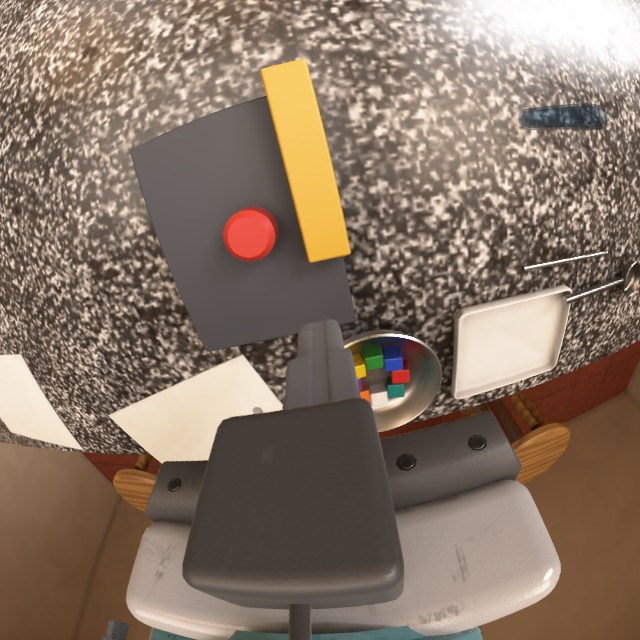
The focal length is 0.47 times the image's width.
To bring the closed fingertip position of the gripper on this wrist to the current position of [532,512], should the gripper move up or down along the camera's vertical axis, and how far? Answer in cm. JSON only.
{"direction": "down", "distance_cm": 2.6}

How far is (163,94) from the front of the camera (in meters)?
0.18

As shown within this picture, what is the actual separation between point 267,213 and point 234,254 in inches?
1.44

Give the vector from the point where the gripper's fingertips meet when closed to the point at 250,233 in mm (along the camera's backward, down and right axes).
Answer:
(-32, -70, -48)

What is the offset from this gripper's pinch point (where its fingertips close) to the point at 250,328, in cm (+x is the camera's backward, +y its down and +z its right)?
(-9.4, -0.5, -6.1)

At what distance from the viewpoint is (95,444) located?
0.39 metres

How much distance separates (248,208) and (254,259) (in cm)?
3.6

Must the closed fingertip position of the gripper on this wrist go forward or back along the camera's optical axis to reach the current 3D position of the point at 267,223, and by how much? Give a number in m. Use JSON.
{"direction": "forward", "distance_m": 0.031}

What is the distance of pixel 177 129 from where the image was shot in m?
0.17

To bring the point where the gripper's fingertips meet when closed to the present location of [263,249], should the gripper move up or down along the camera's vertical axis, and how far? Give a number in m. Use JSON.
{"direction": "up", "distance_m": 0.060}

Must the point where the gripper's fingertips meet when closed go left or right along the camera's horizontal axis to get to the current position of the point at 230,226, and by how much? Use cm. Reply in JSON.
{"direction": "left", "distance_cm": 6.1}

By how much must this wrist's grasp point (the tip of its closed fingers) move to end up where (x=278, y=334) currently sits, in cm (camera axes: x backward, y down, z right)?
(-9.8, 0.0, -3.7)

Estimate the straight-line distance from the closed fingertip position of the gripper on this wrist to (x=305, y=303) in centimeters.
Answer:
8.9

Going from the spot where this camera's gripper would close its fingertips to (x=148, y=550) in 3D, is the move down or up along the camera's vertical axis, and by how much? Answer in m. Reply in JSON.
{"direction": "down", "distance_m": 0.042}

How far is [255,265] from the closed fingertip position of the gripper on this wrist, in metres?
0.10

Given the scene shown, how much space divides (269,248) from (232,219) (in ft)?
0.11

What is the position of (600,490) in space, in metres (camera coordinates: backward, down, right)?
(-1.260, 1.264, 2.079)

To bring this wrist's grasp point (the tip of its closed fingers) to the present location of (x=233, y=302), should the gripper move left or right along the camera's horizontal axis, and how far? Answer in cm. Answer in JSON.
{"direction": "left", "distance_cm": 7.3}

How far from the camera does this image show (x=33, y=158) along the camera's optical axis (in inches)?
7.08

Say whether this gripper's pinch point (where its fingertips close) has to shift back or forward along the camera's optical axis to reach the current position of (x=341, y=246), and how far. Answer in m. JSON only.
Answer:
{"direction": "forward", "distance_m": 0.043}
